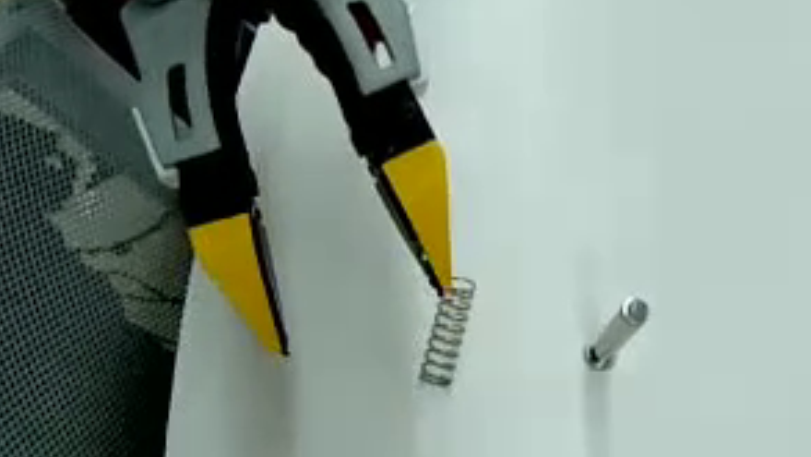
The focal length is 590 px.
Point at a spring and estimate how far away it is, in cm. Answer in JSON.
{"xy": [444, 342], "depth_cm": 27.6}
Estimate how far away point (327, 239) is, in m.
0.294
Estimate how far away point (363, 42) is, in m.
0.171
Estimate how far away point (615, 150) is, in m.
0.329
